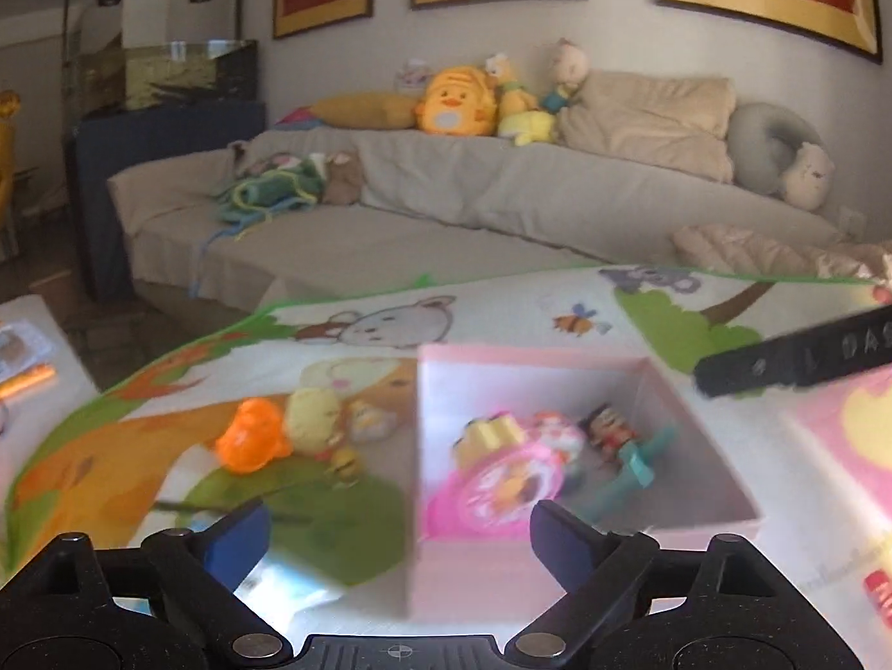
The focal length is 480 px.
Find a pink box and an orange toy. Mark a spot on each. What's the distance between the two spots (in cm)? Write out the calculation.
Pink box: at (469, 575), depth ~ 21.0 cm
Orange toy: at (255, 439), depth ~ 33.2 cm
Offset across the image ~ 14.4 cm
Depth offset = 33.2 - 21.0 = 12.2 cm
Distance = sqrt(offset across the image**2 + depth offset**2) = sqrt(14.4**2 + 12.2**2) = 18.9 cm
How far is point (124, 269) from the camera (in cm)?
183.9
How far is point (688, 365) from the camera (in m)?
0.51
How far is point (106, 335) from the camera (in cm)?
130.3
